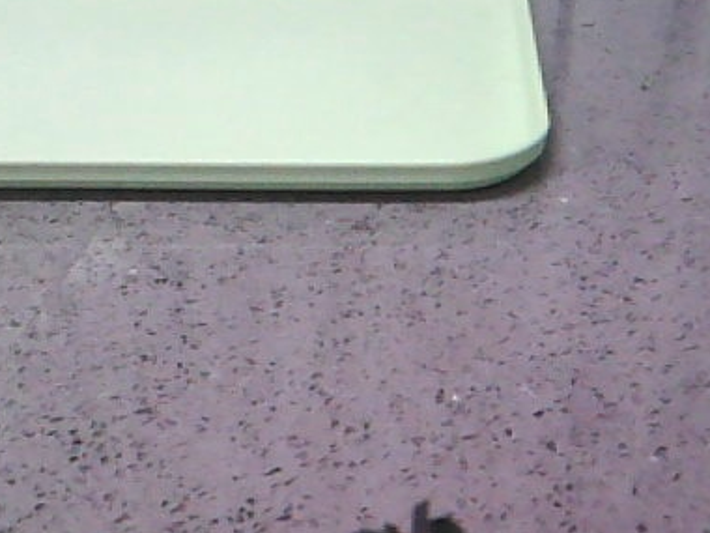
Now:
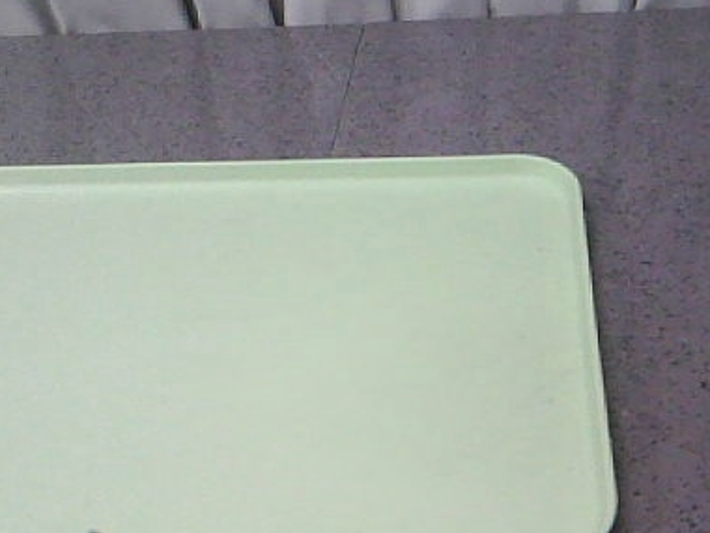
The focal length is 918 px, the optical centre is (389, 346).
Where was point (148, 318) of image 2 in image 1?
[66, 49]
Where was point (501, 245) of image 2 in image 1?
[441, 14]
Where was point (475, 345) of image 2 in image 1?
[409, 64]
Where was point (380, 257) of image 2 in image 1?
[316, 19]
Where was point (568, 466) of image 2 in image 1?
[501, 128]
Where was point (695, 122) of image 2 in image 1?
out of view
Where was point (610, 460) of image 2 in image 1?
[543, 106]
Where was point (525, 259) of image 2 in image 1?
[465, 21]
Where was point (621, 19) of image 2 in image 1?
out of view
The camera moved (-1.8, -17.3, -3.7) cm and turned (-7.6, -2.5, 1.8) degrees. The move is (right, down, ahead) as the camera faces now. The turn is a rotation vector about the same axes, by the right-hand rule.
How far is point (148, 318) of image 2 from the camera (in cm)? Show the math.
In image 1: (66, 49)
Lens distortion: small
Without the rotation = (66, 49) rotated by (7.6, 2.5, -1.8) degrees = (83, -76)
Shift in y = -76 - 318 = -394 px
Pixels from centre = -76 - 346 = -422 px
Depth = (focal length × move down - pixels from centre × move ahead) / shift = (918 × (-17.3) - (-422) × (-3.7)) / (-394) = (-15881.4 - 1561.4) / (-394) = -17442.8 / (-394) = 44.3 cm
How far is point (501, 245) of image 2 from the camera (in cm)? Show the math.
In image 1: (441, 14)
Lens distortion: small
Without the rotation = (441, 14) rotated by (7.6, 2.5, -1.8) degrees = (473, -135)
Shift in y = -135 - 245 = -380 px
Pixels from centre = -135 - 346 = -481 px
Depth = (focal length × move down - pixels from centre × move ahead) / shift = (918 × (-17.3) - (-481) × (-3.7)) / (-380) = (-15881.4 - 1779.7) / (-380) = -17661.1 / (-380) = 46.5 cm
